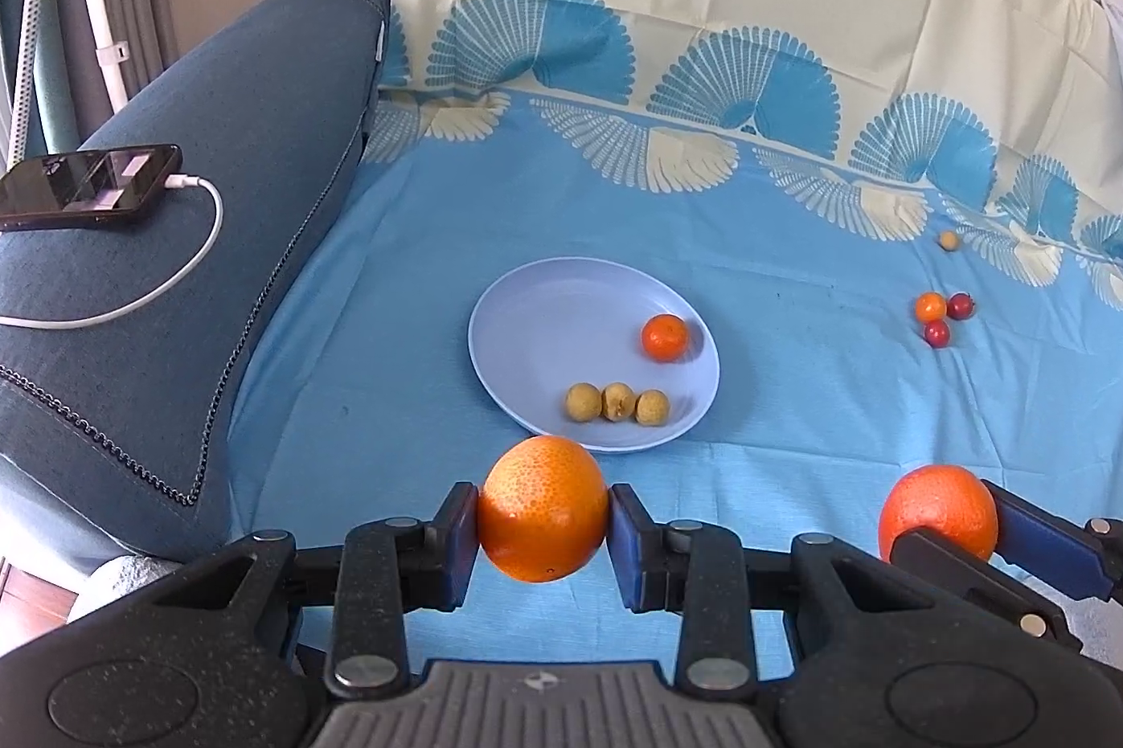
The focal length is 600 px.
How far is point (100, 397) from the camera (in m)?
0.246
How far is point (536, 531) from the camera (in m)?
0.127
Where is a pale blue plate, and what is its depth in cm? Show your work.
Pixel: (551, 325)
Edge pixels: (471, 315), (715, 391)
Span in the image = √((715 − 471)² + (391 − 315)²) = 256 px
Physical span ≈ 19.7 cm
Distance = focal length × physical span ÷ span in the image = 600 × 19.7 ÷ 256 = 46.2 cm
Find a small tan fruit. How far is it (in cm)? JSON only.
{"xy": [618, 398], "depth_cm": 42.5}
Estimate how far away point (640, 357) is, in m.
0.479
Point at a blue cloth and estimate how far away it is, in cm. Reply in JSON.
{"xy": [363, 409], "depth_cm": 41.6}
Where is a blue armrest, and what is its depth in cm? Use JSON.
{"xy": [96, 434], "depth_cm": 23.8}
